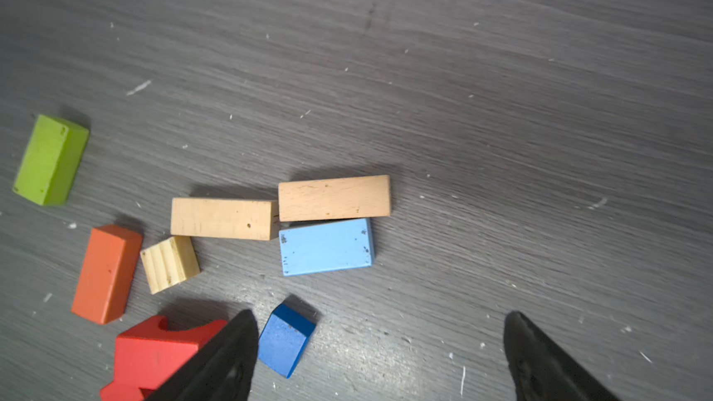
Which lies at a shorter distance from the camera: the light blue block located at (x=336, y=245) or the orange block located at (x=114, y=243)?
light blue block
Looking at this photo, what's the depth of the plain tan block located at (x=355, y=196) in cm?
18.0
The light blue block located at (x=336, y=245), length end to end in cm?
6.1
Longest side of the plain tan block located at (x=355, y=196) — how long in cm?
7.4
